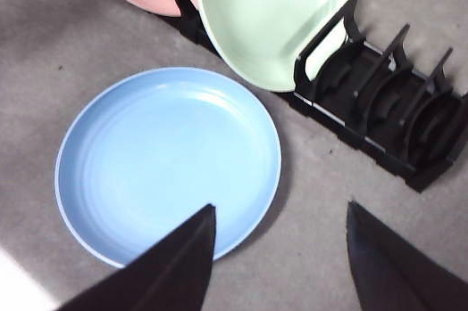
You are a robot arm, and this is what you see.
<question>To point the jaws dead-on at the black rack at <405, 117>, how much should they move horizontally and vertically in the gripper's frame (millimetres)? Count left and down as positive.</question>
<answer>[-106, 50]</answer>
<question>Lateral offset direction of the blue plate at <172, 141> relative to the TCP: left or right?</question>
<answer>left</answer>
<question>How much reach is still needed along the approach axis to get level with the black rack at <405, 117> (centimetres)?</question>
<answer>21.7</answer>
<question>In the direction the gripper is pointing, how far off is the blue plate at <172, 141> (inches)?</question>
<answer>10.2</answer>
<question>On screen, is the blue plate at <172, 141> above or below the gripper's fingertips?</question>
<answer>above</answer>
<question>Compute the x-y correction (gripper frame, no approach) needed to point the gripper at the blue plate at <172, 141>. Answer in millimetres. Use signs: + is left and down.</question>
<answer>[107, 91]</answer>
